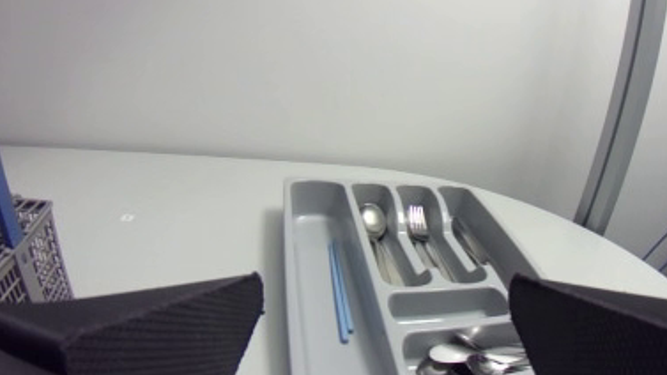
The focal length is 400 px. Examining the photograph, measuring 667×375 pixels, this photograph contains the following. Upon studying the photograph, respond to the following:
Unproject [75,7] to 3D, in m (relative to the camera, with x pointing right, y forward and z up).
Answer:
(-0.546, 0.642, 0.357)

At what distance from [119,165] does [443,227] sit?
0.594m

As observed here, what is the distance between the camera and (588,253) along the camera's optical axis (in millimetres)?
542

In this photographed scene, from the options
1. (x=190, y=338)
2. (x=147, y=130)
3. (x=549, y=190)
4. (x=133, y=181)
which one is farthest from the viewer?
(x=549, y=190)

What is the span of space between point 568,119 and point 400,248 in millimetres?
599

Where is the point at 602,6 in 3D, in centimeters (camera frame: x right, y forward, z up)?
(59.3, 69.1, 41.6)

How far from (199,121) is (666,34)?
112.8 cm

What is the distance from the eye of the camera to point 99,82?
0.715m

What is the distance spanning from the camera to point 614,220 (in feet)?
3.012

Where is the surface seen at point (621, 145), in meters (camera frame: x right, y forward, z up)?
(0.494, 0.564, 0.072)

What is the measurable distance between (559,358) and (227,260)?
1.428ft

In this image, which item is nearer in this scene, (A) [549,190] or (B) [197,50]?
(B) [197,50]

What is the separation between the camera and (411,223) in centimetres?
56.7

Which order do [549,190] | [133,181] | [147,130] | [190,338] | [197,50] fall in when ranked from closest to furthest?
[190,338], [133,181], [197,50], [147,130], [549,190]

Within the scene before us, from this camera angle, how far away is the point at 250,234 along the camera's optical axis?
532 millimetres

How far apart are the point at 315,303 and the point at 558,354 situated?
1.165ft

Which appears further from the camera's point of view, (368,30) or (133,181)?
(368,30)

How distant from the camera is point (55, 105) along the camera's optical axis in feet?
2.375

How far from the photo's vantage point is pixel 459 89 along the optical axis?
771mm

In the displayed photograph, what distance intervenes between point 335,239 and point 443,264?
14.6 cm

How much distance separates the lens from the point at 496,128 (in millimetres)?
811

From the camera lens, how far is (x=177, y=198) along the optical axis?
0.601 metres

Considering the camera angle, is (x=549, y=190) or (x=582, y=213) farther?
(x=549, y=190)
